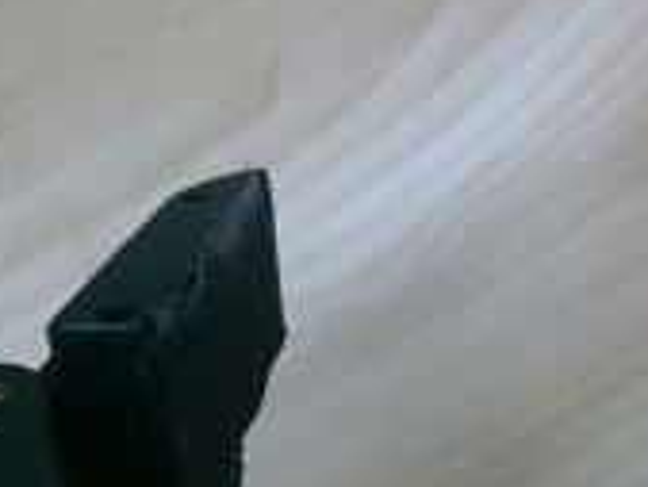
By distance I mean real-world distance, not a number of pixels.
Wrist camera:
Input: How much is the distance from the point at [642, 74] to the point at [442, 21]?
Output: Straight line: 5.6 centimeters.
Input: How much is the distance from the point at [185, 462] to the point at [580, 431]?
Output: Straight line: 11.9 centimeters.
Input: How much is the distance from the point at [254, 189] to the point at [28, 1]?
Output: Straight line: 16.6 centimeters.
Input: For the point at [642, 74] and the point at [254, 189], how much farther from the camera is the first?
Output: 10.6 centimeters.
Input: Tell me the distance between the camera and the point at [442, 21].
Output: Maybe 22.6 centimeters.
